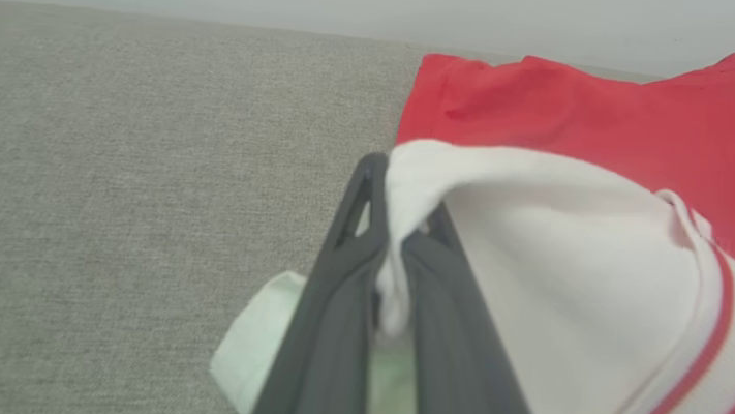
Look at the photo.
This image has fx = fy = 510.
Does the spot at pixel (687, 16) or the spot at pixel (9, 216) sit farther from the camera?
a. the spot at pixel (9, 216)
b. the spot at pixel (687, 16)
b. the spot at pixel (687, 16)
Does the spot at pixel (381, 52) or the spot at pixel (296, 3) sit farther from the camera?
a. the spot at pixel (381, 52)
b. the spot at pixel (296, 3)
b. the spot at pixel (296, 3)
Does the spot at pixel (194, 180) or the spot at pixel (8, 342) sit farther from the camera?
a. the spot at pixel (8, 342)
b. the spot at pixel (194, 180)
b. the spot at pixel (194, 180)
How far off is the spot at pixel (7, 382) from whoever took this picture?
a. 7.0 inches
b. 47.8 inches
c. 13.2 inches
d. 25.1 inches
a. 7.0 inches
